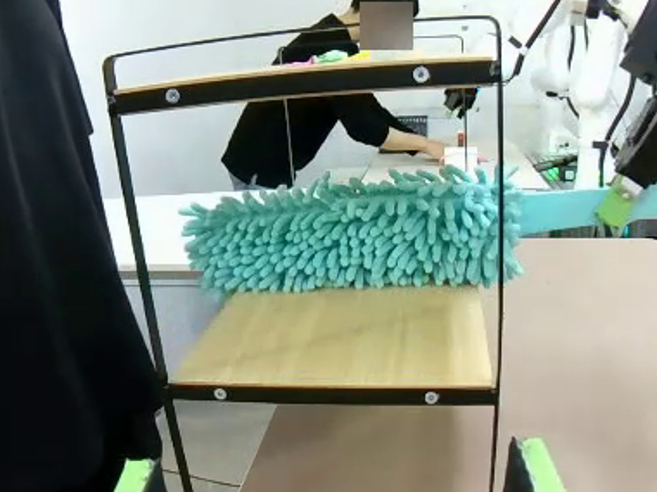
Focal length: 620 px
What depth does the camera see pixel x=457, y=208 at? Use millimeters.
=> 441 mm
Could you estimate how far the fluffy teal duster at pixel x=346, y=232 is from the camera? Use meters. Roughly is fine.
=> 0.46 m
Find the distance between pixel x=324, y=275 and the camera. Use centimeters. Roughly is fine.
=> 48 cm
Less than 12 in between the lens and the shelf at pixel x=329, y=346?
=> No
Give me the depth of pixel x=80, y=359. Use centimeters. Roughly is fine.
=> 60 cm
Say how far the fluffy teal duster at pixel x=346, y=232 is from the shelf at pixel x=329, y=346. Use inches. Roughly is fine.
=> 4 in
